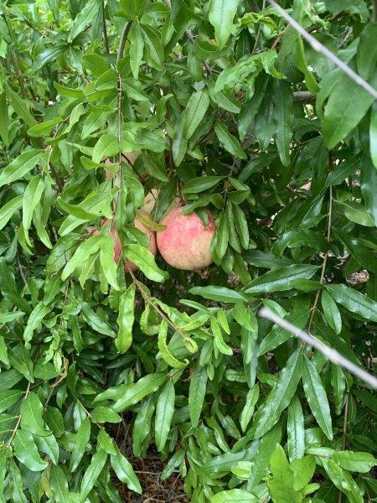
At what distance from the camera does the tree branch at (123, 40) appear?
90.4 cm
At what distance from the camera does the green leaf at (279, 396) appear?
89.8 cm
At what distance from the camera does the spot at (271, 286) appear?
94.0 cm
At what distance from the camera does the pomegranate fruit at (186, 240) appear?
98.8 cm
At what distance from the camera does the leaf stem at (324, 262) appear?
93.2 cm
